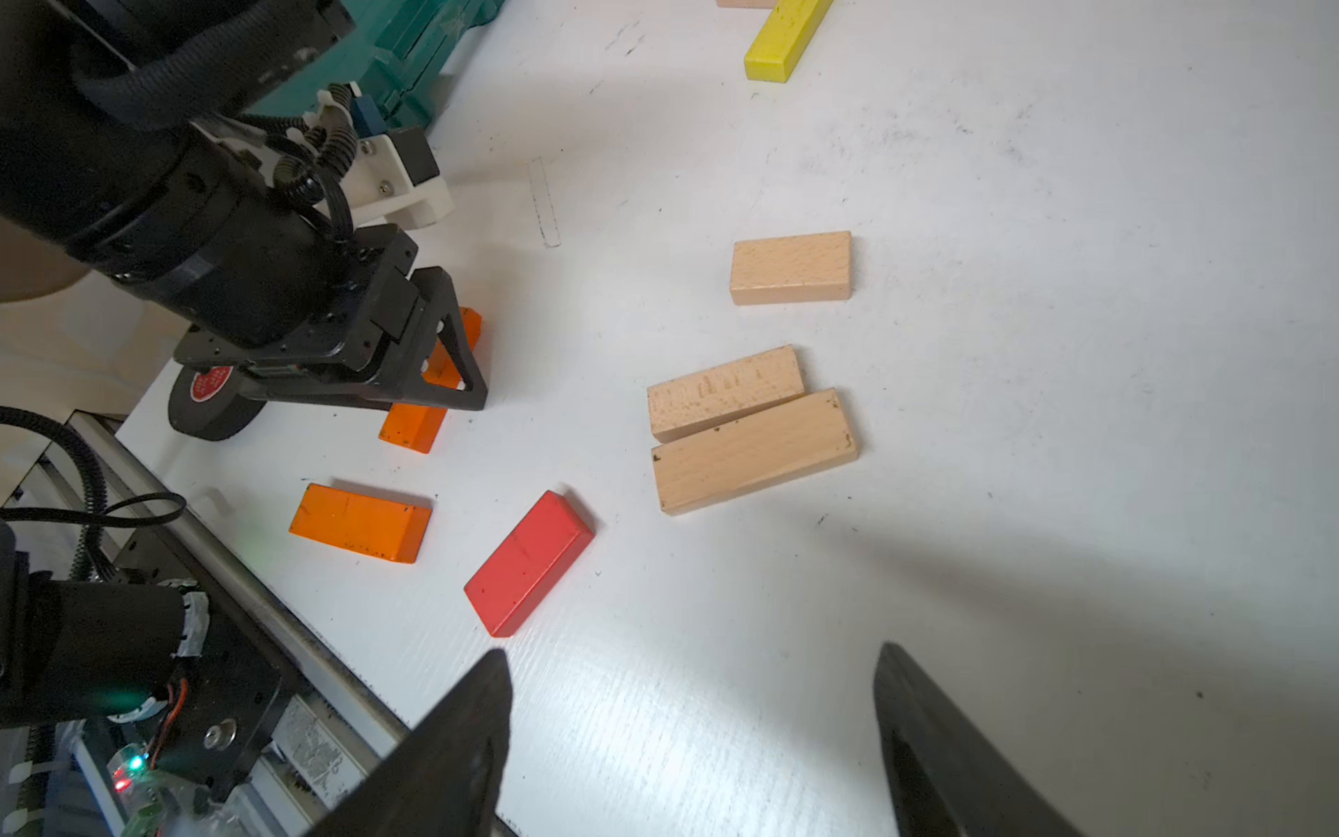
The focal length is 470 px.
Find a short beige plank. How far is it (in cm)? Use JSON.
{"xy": [792, 440], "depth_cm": 21.0}
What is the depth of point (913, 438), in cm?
20.7
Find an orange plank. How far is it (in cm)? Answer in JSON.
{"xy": [374, 527], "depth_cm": 27.0}
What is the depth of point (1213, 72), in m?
0.226
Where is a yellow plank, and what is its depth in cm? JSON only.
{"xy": [783, 42], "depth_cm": 30.9}
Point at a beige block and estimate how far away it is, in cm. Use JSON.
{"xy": [797, 268], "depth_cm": 24.1}
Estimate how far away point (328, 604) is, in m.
0.272
